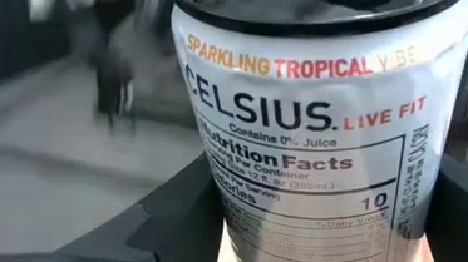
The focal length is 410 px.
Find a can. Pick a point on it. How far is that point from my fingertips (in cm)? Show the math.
Where the fingertips would meet: at (330, 172), depth: about 10.9 cm
Can: at (373, 40), depth: about 5.9 cm
Forward = object depth - fingertip depth = 5.9 - 10.9 = -5.0 cm
Right of the fingertips: about 0.1 cm
Down from the fingertips: about -2.7 cm
Straight-line distance = sqrt(forward^2 + right^2 + down^2) = sqrt((-5.0)^2 + 0.1^2 + (-2.7)^2) = 5.7 cm
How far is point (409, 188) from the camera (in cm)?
7.7
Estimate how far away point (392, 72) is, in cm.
6.1
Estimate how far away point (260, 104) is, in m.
0.065
